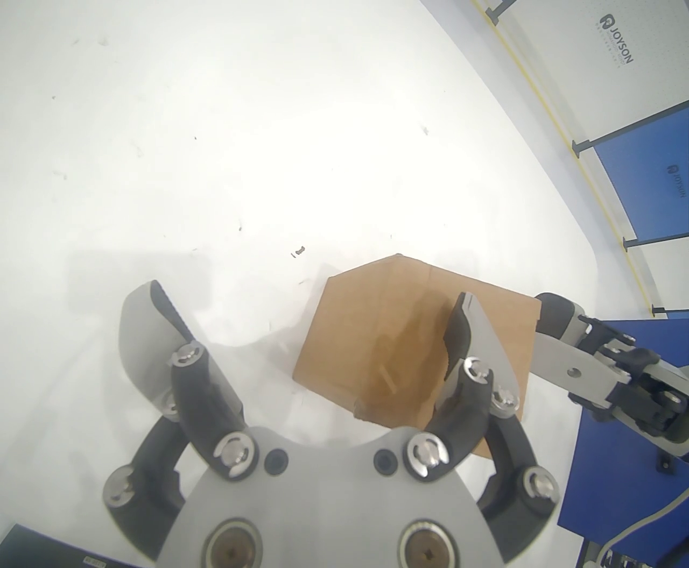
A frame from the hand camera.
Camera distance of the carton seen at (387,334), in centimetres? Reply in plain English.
Somewhere near 11.6 centimeters.
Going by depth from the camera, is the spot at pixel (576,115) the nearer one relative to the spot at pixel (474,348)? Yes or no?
No
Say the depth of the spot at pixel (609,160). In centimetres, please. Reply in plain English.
The spot at pixel (609,160) sits about 225.6 centimeters away.
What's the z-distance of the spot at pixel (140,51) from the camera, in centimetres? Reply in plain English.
It's roughly 15.3 centimeters from the lens.
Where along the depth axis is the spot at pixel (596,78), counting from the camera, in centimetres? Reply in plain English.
The depth is 185.1 centimeters.
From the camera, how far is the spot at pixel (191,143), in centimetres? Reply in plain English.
The spot at pixel (191,143) sits about 16.3 centimeters away.
